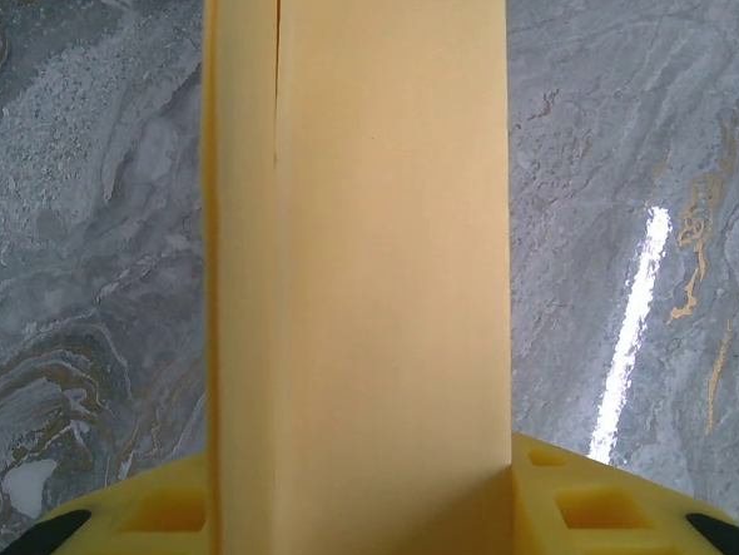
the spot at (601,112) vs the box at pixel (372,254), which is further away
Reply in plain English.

The spot at (601,112) is the more distant one.

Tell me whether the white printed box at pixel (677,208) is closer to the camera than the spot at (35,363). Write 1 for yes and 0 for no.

I can't see the white printed box here.

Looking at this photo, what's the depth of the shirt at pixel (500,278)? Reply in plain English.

I'd need a view that shows the shirt, and this one doesn't.

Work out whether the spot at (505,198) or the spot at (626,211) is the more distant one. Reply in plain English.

It's the spot at (626,211).

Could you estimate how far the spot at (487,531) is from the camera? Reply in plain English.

Estimated at 7.0 cm.

